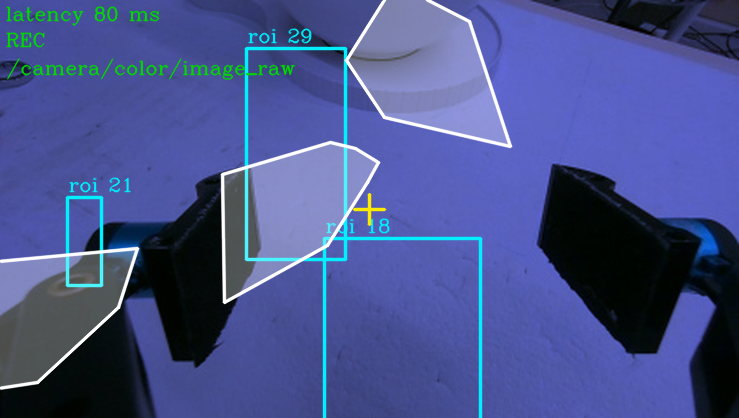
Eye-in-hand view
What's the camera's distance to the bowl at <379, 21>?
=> 19.8 centimetres.
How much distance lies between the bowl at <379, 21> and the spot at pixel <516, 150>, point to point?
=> 10.4 centimetres.
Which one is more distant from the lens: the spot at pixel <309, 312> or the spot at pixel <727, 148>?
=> The spot at pixel <727, 148>.
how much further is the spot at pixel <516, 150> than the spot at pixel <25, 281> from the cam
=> 6.6 centimetres.
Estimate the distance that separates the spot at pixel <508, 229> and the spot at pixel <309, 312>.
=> 10.0 centimetres.
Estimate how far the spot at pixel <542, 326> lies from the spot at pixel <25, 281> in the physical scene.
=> 20.8 centimetres.
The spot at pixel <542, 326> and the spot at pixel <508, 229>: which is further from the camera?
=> The spot at pixel <508, 229>.
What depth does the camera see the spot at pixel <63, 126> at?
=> 20.5 centimetres.
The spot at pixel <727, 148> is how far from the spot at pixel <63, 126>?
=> 38.6 centimetres.
